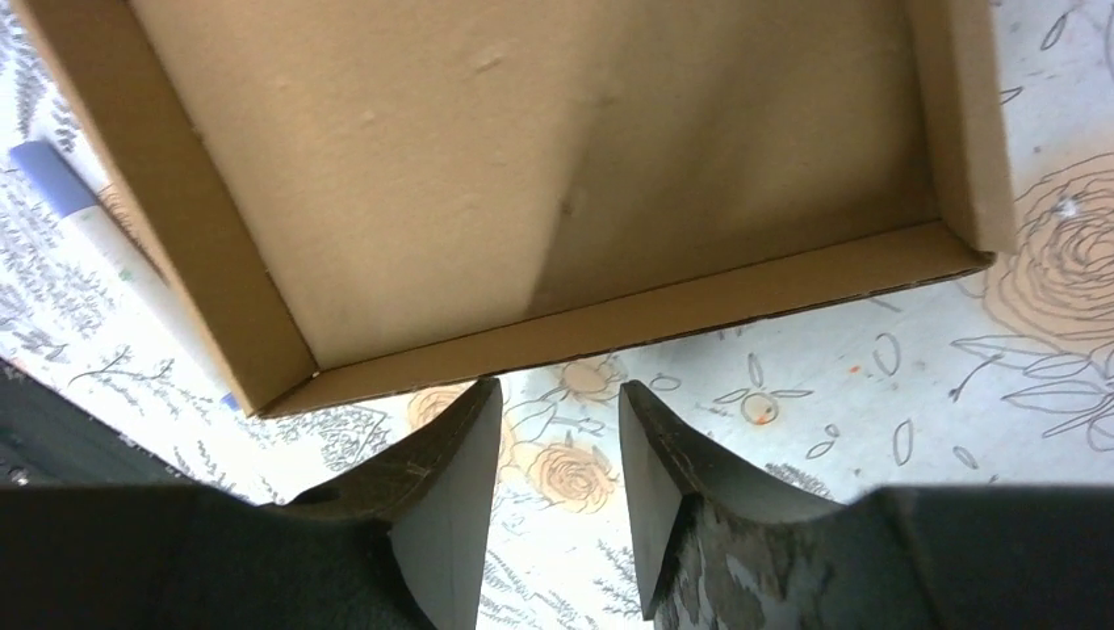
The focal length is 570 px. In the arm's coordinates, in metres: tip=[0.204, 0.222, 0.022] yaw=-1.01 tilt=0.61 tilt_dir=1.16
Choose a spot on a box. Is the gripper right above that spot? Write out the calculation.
Box: pixel (461, 189)
Where the gripper would land: (582, 363)
Error right in the image: about -0.035 m
Error up in the image: about 0.048 m
Image right, in the arm's axes = (cos(yaw), sin(yaw)) = (cos(-1.01), sin(-1.01)) = (0.532, -0.847)
Image up, in the arm's axes = (-sin(yaw), cos(yaw)) = (0.847, 0.532)
Move = error right * image right + error up * image up = -0.035 * (0.532, -0.847) + 0.048 * (0.847, 0.532) = (0.022, 0.055) m
Goal = tip + move = (0.204, 0.222) + (0.022, 0.055) = (0.226, 0.277) m
Distance to move = sqrt(0.022^2 + 0.055^2) = 0.059 m
Lined up (within 0.02 m)? 0.059 >= 0.02, so no
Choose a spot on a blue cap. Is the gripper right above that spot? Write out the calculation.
Blue cap: pixel (36, 158)
Where the gripper would land: (582, 363)
Error right in the image: about -0.220 m
Error up in the image: about 0.051 m
Image right, in the arm's axes = (cos(yaw), sin(yaw)) = (cos(-1.01), sin(-1.01)) = (0.532, -0.847)
Image up, in the arm's axes = (-sin(yaw), cos(yaw)) = (0.847, 0.532)
Move = error right * image right + error up * image up = -0.220 * (0.532, -0.847) + 0.051 * (0.847, 0.532) = (-0.074, 0.213) m
Goal = tip + move = (0.204, 0.222) + (-0.074, 0.213) = (0.130, 0.435) m
Distance to move = sqrt((-0.074)^2 + 0.213^2) = 0.225 m
Lined up (within 0.02 m)? 0.225 >= 0.02, so no
